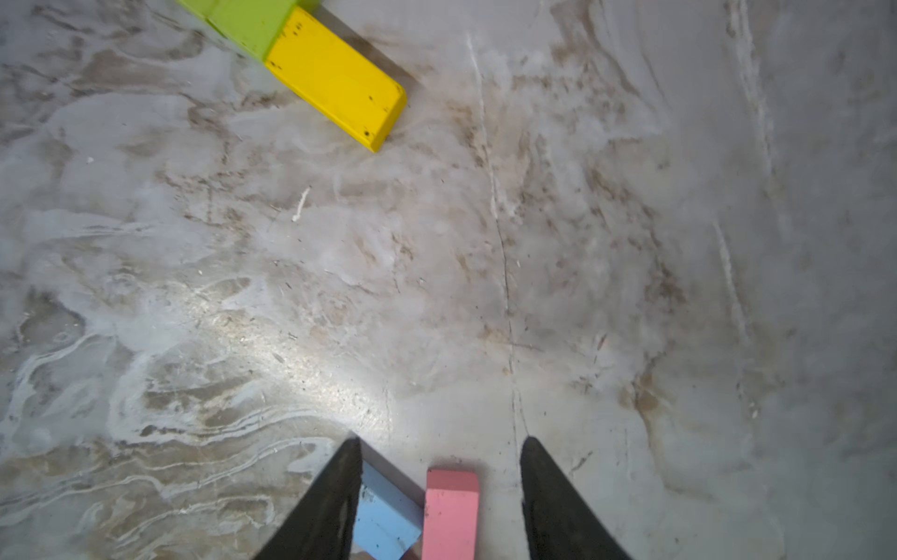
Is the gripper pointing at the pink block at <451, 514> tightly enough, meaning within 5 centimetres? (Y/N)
N
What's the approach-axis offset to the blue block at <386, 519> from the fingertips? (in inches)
Roughly 1.3 inches ahead of the tips.
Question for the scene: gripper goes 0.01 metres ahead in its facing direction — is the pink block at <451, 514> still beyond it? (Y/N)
Y
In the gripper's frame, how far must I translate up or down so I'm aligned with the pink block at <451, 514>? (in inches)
Go 3.6 inches down.
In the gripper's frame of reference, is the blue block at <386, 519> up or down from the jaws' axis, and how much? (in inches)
Go 3.7 inches down.
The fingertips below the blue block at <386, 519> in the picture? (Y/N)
N.
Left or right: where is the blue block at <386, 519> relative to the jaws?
Left!
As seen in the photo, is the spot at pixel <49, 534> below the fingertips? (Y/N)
Y.
